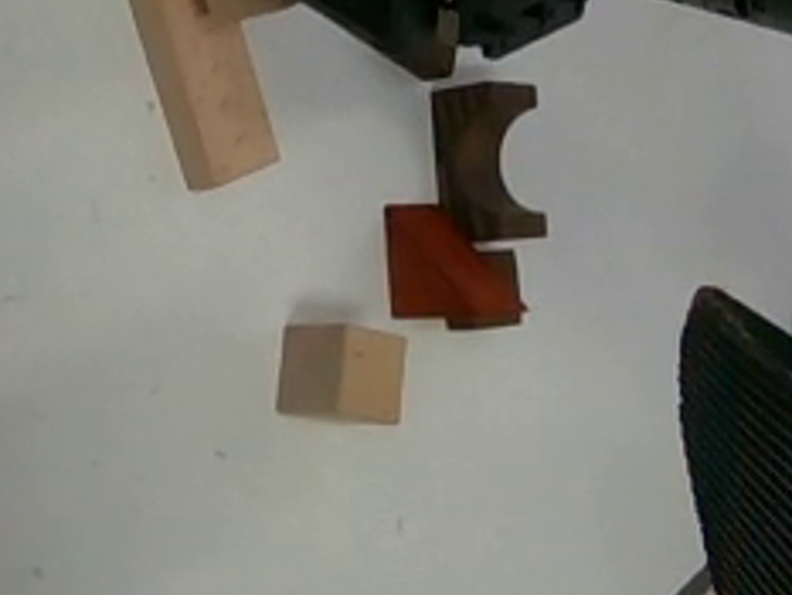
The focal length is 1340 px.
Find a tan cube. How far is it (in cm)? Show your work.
Pixel: (345, 372)
Edge pixels: (284, 367), (402, 378)
Span in pixels = √((402 − 284)² + (378 − 367)²) = 119 px
Physical span ≈ 3.9 cm
Distance from the camera = focal length × physical span / span in pixels = 1340 × 3.9 / 119 = 43.9 cm
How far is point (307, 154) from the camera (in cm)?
46.6
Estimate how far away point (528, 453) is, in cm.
53.7
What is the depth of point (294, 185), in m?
0.461
